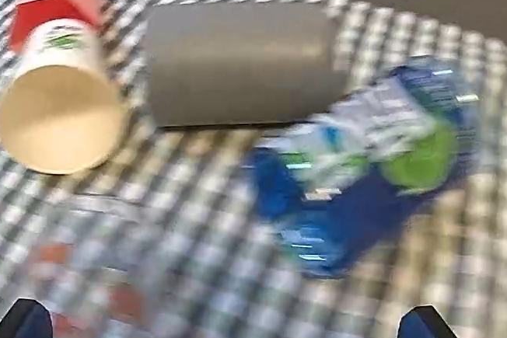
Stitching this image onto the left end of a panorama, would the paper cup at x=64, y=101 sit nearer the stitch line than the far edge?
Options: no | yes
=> no
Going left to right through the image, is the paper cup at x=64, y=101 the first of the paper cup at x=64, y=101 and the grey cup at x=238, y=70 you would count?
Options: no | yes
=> yes
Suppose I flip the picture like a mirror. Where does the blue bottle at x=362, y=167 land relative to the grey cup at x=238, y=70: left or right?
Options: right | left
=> left
